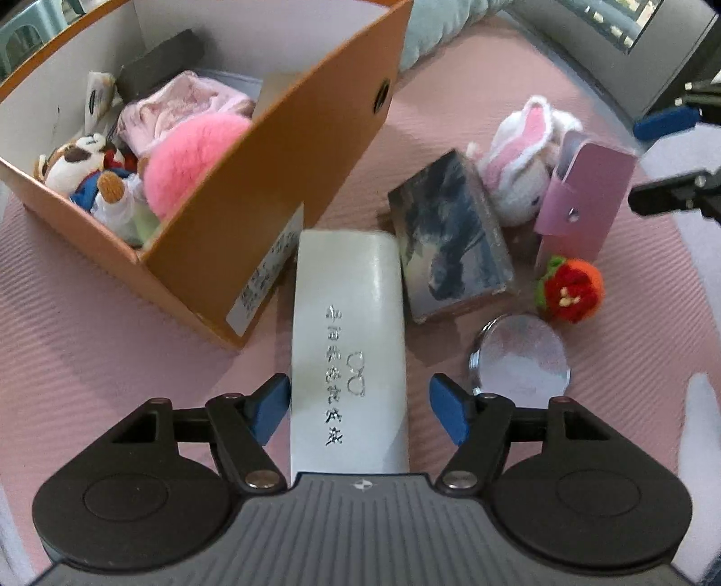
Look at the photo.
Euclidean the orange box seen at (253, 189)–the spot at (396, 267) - 3.5 inches
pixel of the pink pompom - (189, 162)
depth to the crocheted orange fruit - 7.0 inches
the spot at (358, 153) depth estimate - 8.3 inches
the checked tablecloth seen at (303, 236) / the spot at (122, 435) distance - not in the image
